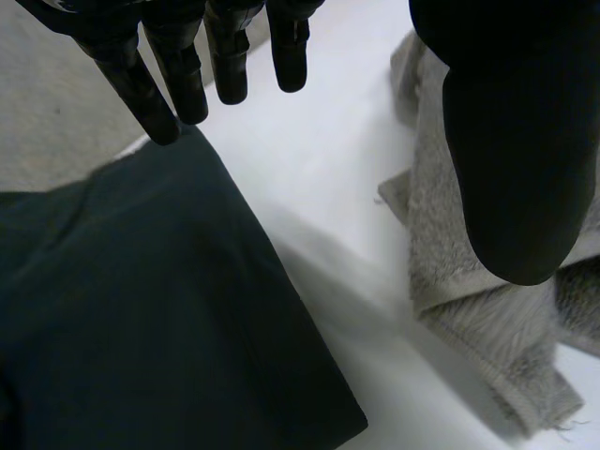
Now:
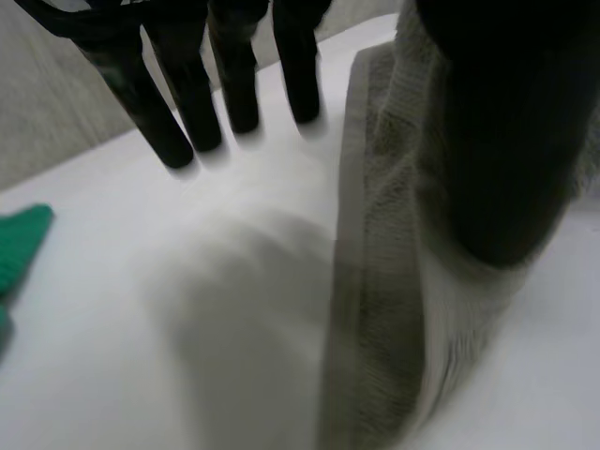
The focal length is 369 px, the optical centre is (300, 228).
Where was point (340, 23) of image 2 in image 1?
out of view
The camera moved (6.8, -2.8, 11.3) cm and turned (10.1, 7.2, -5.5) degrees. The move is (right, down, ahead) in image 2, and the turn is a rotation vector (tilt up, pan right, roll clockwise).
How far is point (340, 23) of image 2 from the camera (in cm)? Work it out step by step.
Same point in image 1: out of view, so can't triangulate
Depth by eye ≈ 76.9 cm
